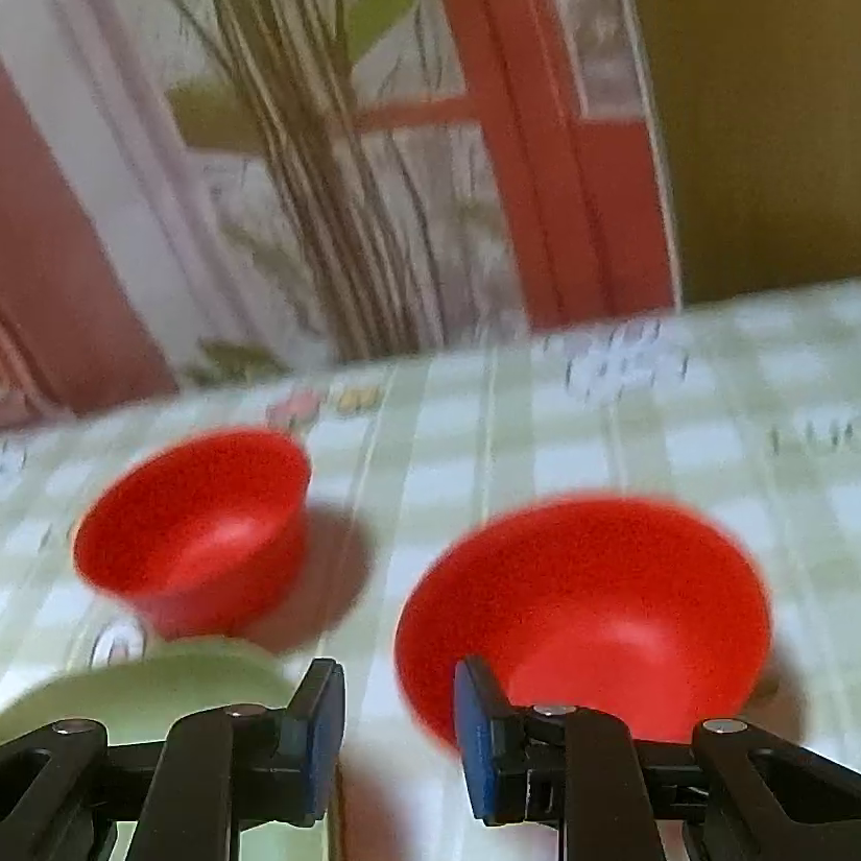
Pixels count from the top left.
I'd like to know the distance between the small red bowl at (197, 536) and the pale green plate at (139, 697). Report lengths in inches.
around 5.4 inches
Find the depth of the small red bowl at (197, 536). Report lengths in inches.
around 15.5 inches
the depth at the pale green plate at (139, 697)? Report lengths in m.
around 0.269 meters
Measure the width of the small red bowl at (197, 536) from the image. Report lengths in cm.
around 11.1 centimeters
